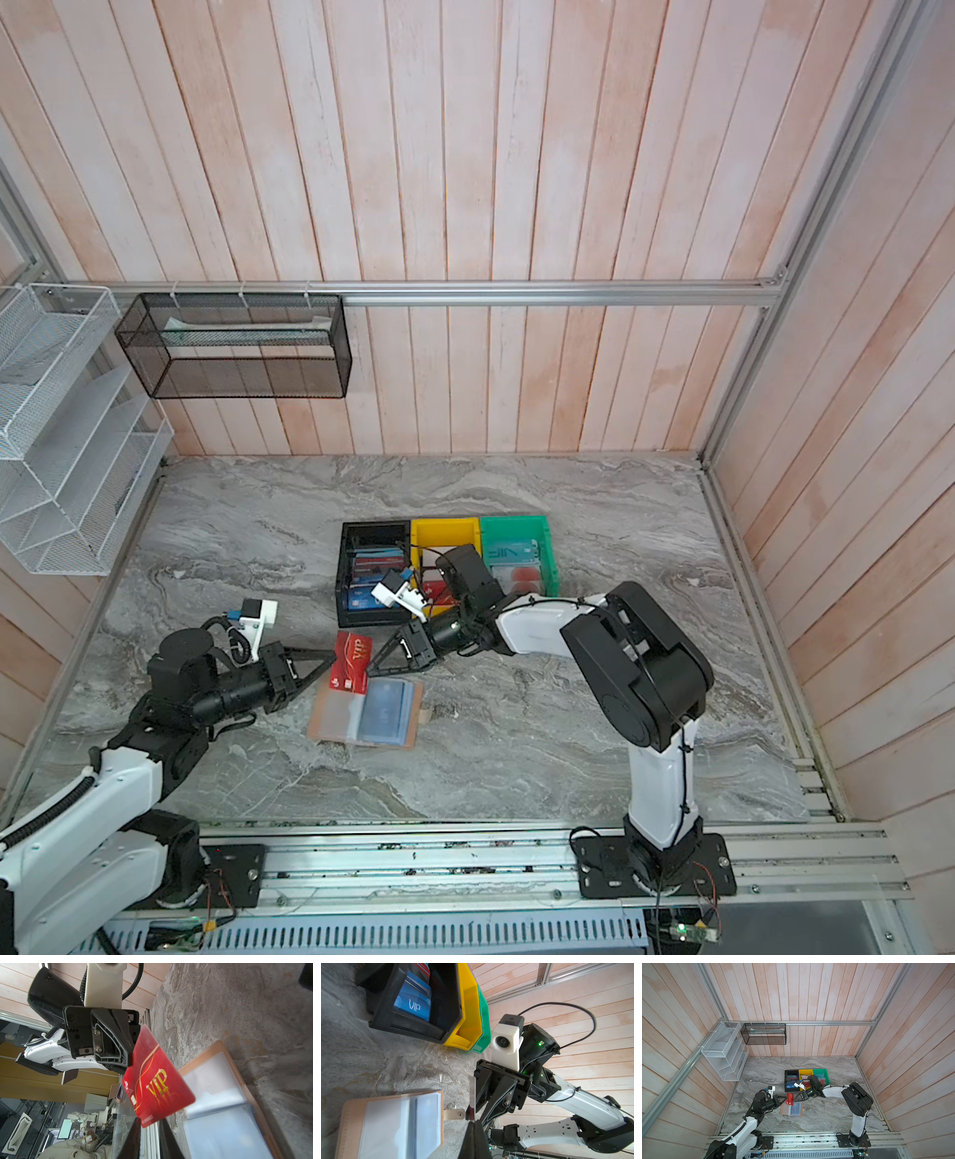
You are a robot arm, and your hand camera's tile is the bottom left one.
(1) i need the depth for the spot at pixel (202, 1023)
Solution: 21.4 cm.
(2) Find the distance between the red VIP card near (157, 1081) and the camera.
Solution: 7.5 cm.
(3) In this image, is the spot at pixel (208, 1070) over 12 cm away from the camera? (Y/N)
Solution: Y.
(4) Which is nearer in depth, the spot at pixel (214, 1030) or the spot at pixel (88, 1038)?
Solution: The spot at pixel (88, 1038).
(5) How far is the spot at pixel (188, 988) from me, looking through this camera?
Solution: 27.7 cm.
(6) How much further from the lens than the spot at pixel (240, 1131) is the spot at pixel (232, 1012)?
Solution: 4.7 cm.
